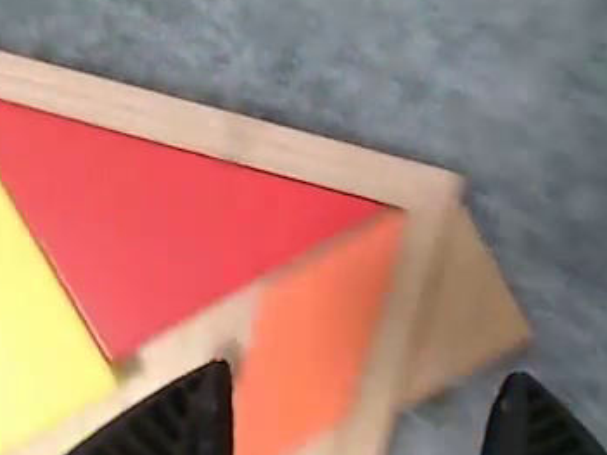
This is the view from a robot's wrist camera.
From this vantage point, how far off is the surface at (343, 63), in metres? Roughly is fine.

about 0.18 metres

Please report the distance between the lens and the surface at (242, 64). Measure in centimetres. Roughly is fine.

about 18 centimetres

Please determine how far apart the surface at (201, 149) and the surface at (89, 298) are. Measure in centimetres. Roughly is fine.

about 4 centimetres

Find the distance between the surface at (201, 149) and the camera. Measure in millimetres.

about 171 millimetres

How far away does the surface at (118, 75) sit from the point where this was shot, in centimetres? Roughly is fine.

about 18 centimetres

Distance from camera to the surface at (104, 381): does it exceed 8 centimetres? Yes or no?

yes

